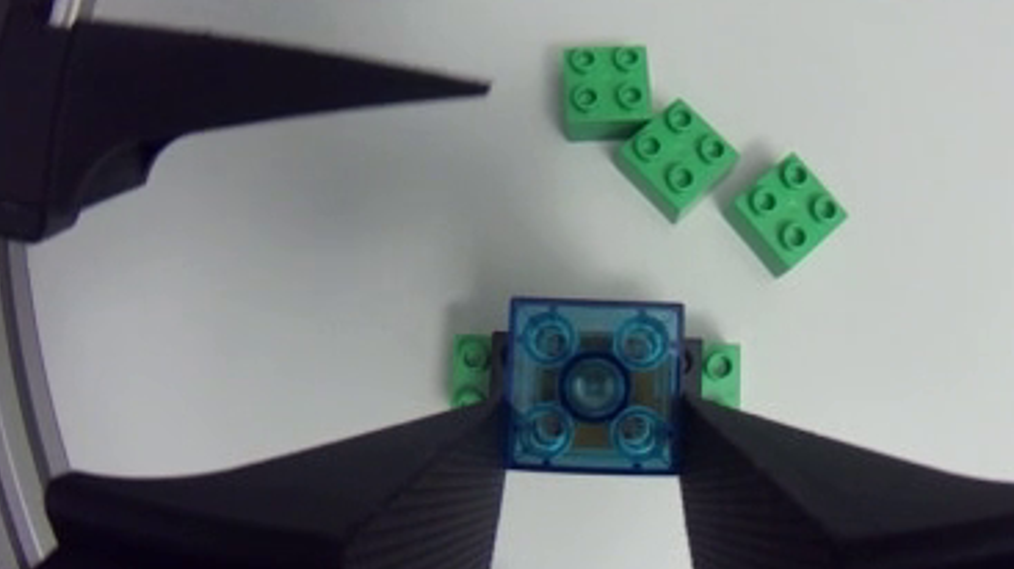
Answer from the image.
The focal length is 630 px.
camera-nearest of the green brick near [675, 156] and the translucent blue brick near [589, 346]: translucent blue brick
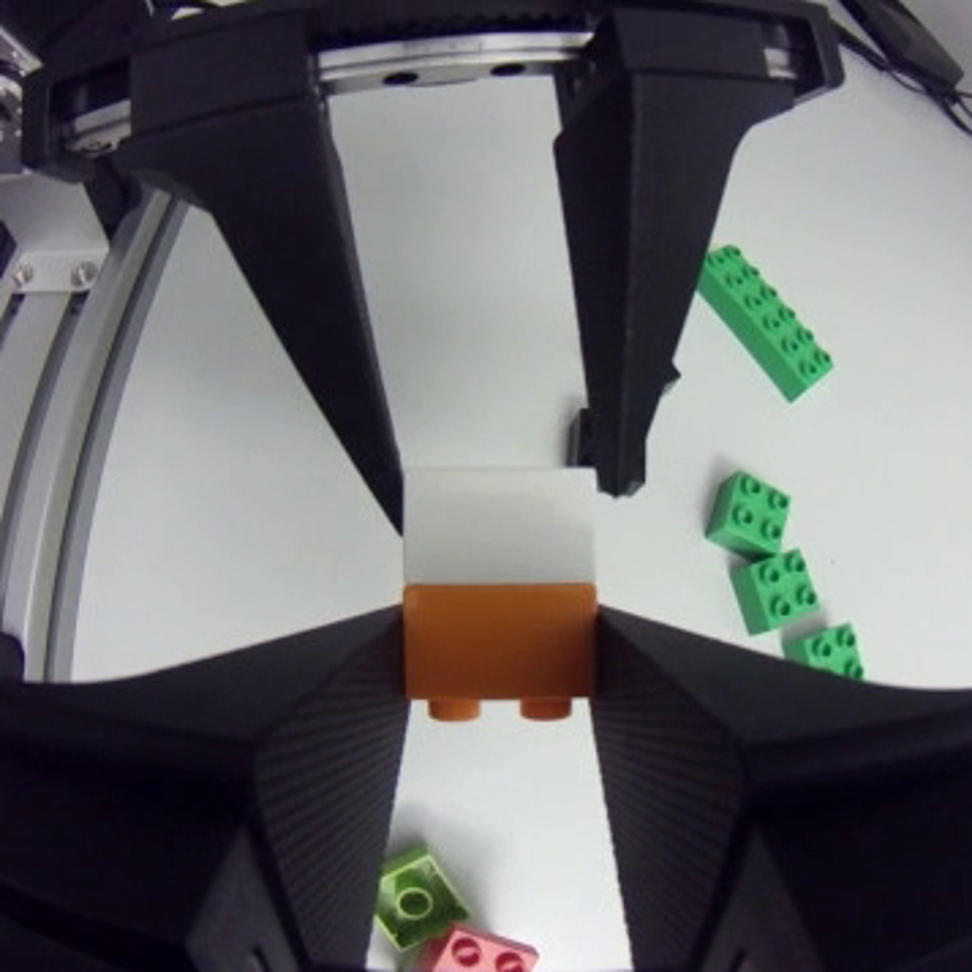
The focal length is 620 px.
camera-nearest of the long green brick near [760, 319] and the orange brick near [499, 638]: orange brick
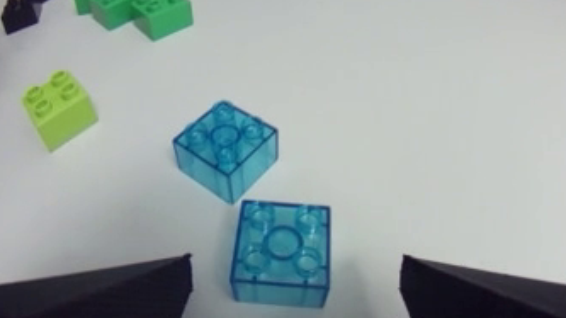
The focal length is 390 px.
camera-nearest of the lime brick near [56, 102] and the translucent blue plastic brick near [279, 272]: translucent blue plastic brick
